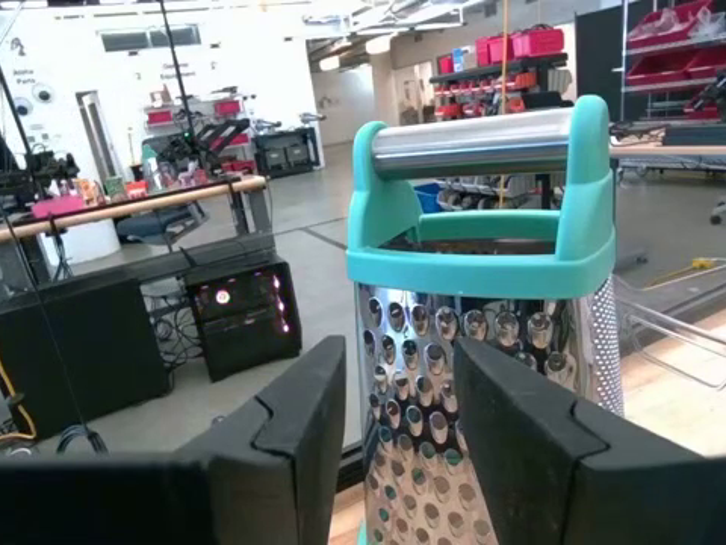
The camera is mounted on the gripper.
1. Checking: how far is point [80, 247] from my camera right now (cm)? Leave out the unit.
250.6
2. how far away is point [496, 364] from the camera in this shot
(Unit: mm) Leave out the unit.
89
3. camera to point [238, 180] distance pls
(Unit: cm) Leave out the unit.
245.2
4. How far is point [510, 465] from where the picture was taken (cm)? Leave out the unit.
7.6
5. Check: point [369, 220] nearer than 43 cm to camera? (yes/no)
Yes
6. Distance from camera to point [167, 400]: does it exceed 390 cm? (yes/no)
No
